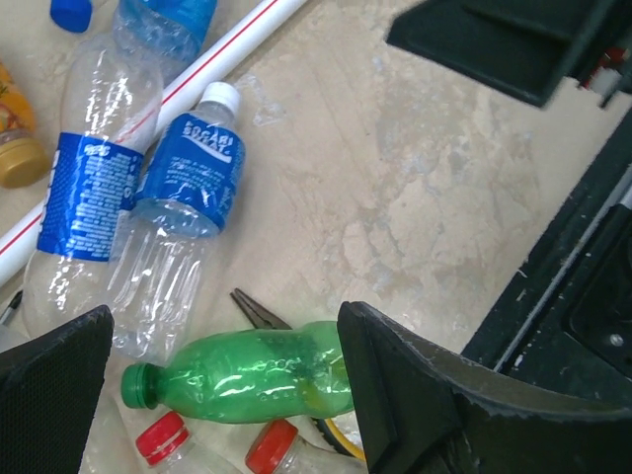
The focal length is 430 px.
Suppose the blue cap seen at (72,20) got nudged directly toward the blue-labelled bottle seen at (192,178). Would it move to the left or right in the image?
right
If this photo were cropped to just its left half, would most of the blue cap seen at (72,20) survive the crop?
yes
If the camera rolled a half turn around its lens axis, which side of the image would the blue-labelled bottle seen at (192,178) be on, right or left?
right
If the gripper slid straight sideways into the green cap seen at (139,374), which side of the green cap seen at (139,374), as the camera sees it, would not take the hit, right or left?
left
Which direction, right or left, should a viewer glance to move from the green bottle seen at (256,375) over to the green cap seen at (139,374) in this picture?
left
